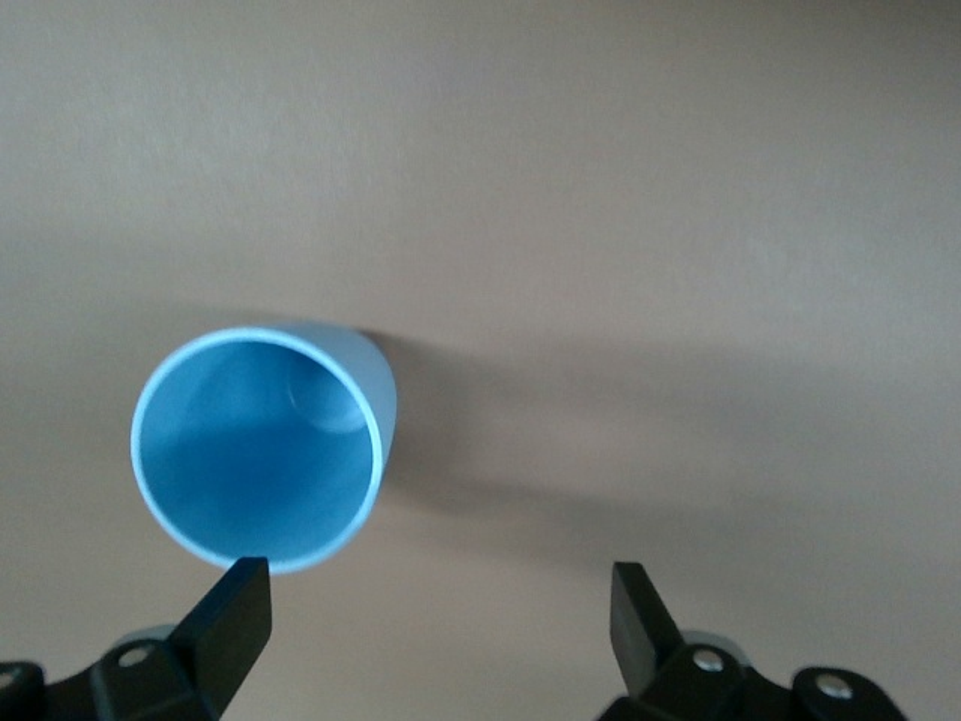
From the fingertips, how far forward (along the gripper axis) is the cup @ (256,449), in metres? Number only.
0.079

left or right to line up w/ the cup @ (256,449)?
left

